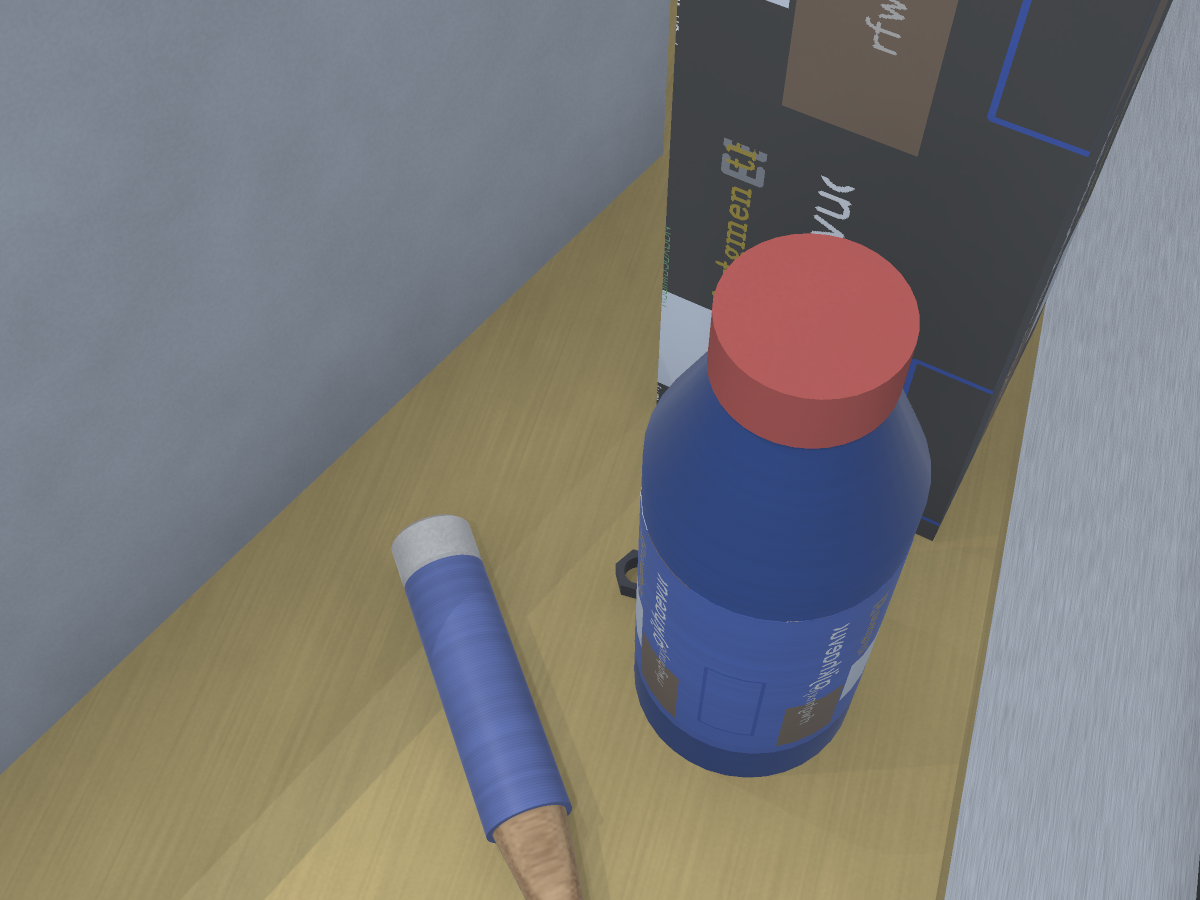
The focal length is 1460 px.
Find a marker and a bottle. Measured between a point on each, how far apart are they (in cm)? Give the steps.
Marker: at (489, 706), depth ≈ 30.0 cm
Bottle: at (778, 506), depth ≈ 22.4 cm
Gap in the image plane ≈ 6.7 cm
Depth gap = 30.0 - 22.4 = 7.6 cm
Distance = √(gap in the image plane² + depth gap²) = √(6.7² + 7.6²) = 10.1 cm
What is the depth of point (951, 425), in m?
0.301
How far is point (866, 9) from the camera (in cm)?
22.9
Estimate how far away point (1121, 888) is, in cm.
102.9
